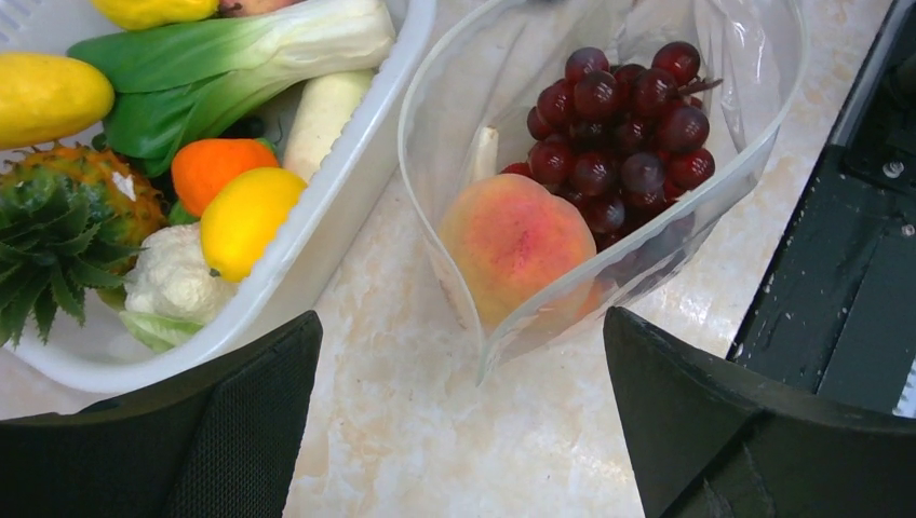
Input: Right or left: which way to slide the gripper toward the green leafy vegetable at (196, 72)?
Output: left
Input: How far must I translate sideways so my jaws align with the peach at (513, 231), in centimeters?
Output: right: 2.0 centimeters
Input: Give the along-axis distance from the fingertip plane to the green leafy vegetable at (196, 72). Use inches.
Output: 9.1 inches
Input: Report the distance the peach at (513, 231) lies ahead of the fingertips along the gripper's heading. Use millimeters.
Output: 56 millimeters
